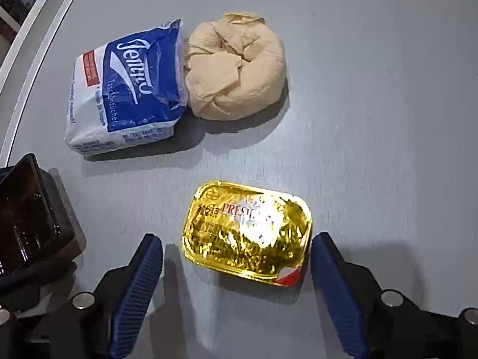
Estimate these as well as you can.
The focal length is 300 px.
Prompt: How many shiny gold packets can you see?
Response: There is one shiny gold packet.

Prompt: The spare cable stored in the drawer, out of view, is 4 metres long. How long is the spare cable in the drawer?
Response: The spare cable is 4 metres long.

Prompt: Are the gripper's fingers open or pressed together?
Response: Open, spread apart

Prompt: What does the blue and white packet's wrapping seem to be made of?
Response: It seems to be made of paper or thin plastic.

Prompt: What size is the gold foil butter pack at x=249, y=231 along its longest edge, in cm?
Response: 4.9 cm

